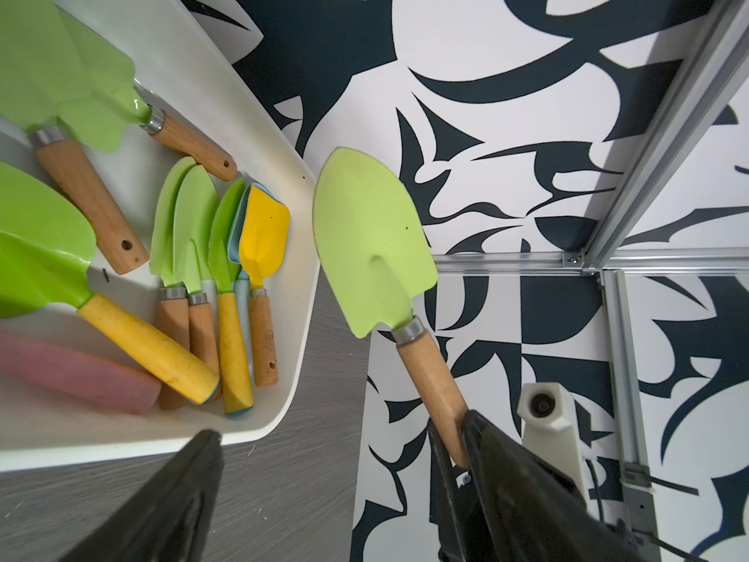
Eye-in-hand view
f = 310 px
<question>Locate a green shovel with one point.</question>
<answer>x=370, y=243</answer>
